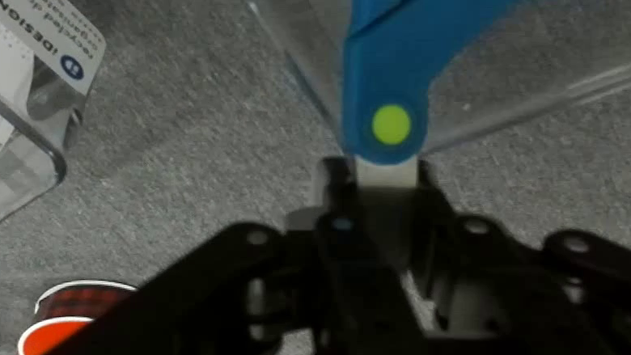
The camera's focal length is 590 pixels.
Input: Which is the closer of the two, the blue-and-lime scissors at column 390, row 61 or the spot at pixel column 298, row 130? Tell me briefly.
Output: the blue-and-lime scissors at column 390, row 61
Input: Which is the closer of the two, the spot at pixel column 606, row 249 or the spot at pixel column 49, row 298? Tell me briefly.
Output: the spot at pixel column 606, row 249
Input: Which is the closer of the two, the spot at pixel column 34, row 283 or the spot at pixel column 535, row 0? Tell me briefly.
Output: the spot at pixel column 535, row 0
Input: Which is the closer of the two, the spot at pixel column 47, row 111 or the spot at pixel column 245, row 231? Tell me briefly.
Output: the spot at pixel column 245, row 231
